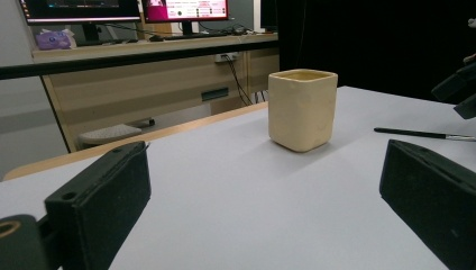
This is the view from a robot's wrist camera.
<question>Guess how far the cup at (303, 110) is from the lens. [mm] Tell me briefly.</question>
<answer>About 334 mm.</answer>
<question>Can the hand, opened 200 mm, get around the cup at (303, 110)? Yes or no?</question>
<answer>yes</answer>
<question>the depth at the brush at (414, 134), in mm? Answer in a sentence.</question>
<answer>I'd estimate 402 mm.</answer>
